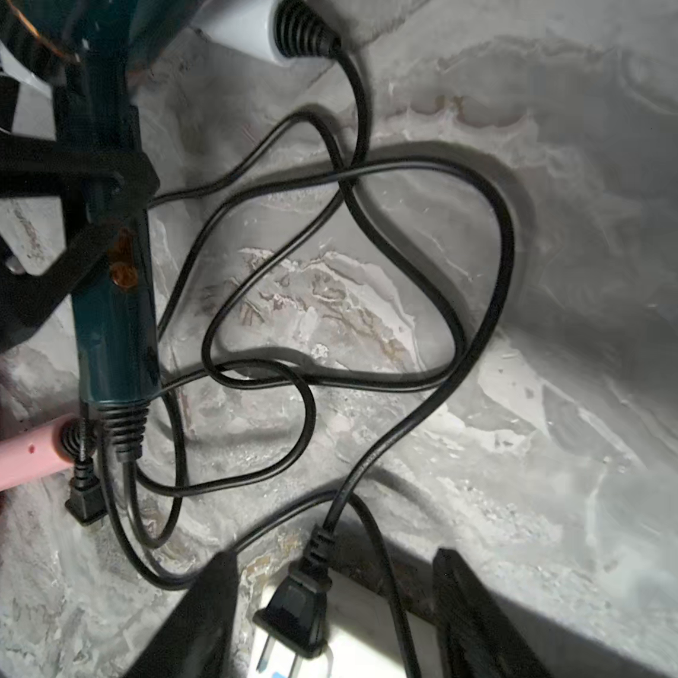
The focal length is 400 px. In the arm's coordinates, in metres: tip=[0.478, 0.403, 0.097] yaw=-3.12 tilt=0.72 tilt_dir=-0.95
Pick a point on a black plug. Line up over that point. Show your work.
Black plug: pixel (294, 616)
Going straight down, the gripper lands at: (439, 500)
Gap right in the image ≈ -0.008 m
Gap up in the image ≈ -0.003 m
Image right, in the arm's axes = (cos(yaw), sin(yaw)) = (cos(-3.12), sin(-3.12)) = (-1.000, -0.022)
Image up, in the arm's axes = (-sin(yaw), cos(yaw)) = (0.022, -1.000)
Move = gap right × image right + gap up × image up = -0.008 × (-1.000, -0.022) + (-0.003) × (0.022, -1.000) = (0.008, 0.003) m
Goal = tip + move = (0.478, 0.403) + (0.008, 0.003) = (0.486, 0.406) m
Length of the move = √(0.008² + 0.003²) = 0.009 m
Lined up to begin with (within 0.02 m)? 0.009 < 0.02, so yes
